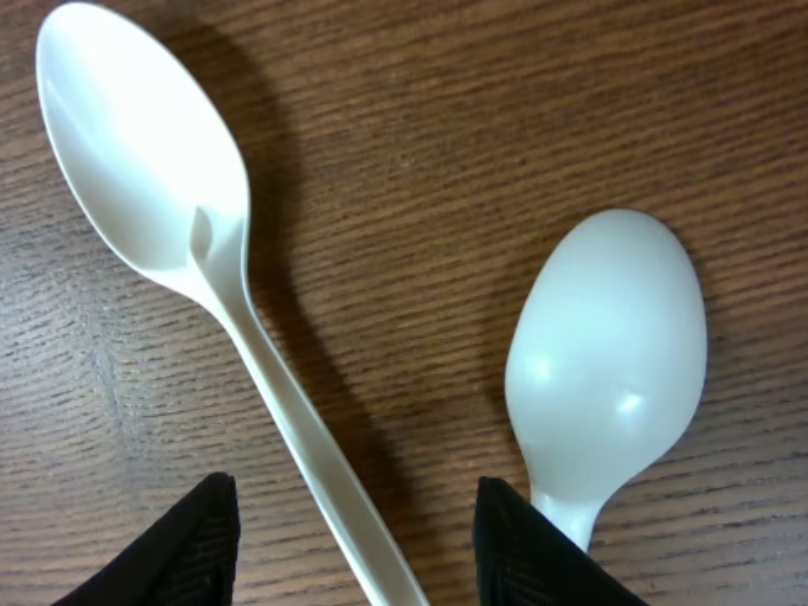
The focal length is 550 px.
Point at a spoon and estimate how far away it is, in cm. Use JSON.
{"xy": [608, 347], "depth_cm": 9.6}
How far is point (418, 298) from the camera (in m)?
0.113
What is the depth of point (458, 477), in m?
0.114
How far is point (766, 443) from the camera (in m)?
0.103
